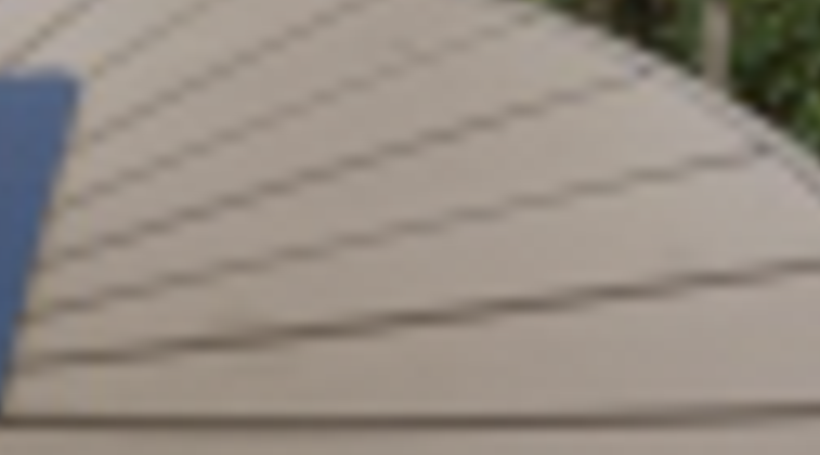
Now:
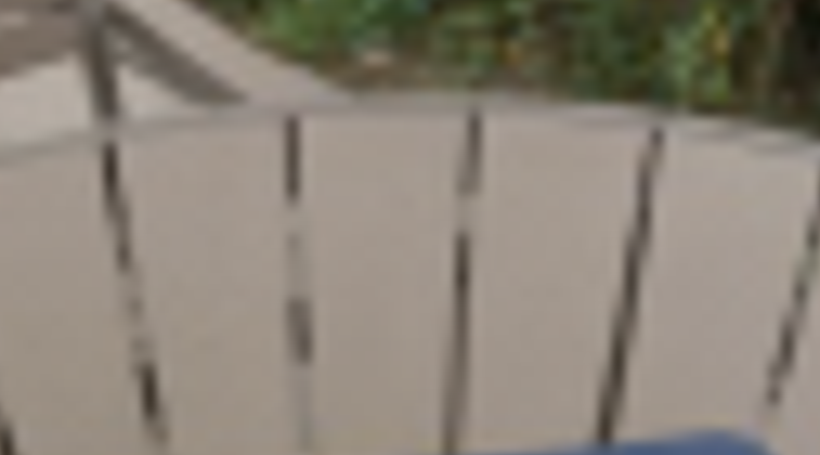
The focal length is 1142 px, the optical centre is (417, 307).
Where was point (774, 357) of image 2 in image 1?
[138, 49]
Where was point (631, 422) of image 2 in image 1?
[15, 79]
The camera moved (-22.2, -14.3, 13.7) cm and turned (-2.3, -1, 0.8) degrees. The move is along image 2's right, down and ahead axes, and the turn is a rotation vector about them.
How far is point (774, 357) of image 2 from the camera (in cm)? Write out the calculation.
In image 1: (138, 49)
Lens distortion: too large to triangulate
Depth ≈ 33.3 cm
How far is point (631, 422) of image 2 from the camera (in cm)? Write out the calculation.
In image 1: (15, 79)
Lens distortion: too large to triangulate
Depth ≈ 31.3 cm
